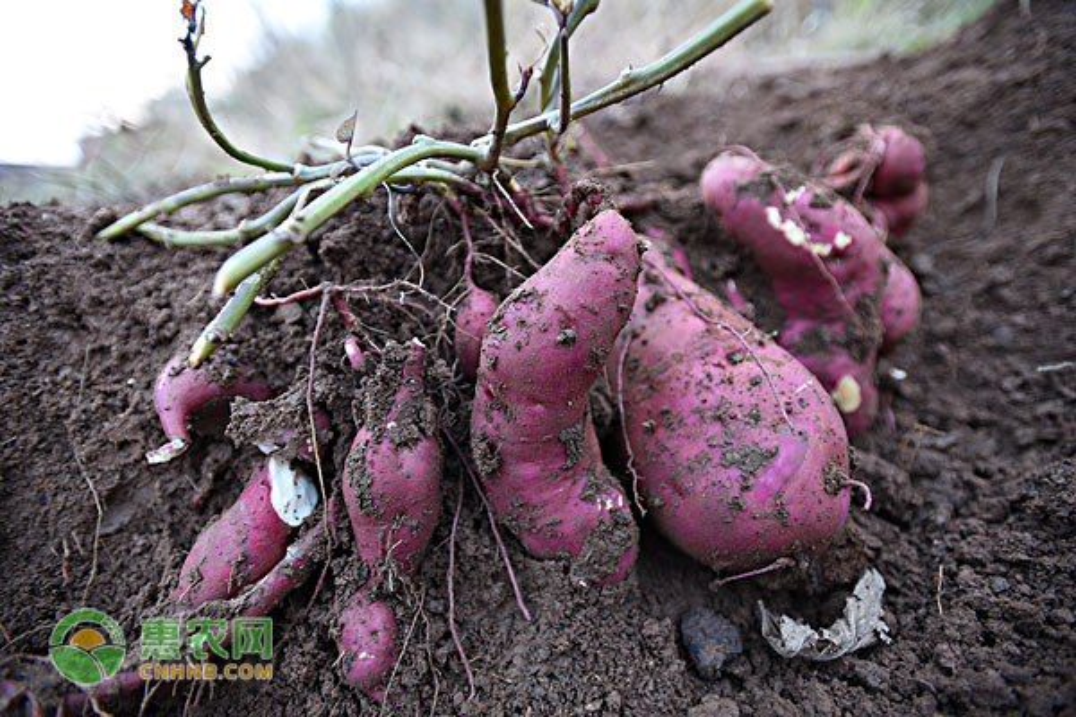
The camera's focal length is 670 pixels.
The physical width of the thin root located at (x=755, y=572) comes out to 3 mm.
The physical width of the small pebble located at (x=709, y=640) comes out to 25 mm.
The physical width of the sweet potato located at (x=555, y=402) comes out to 50 mm.
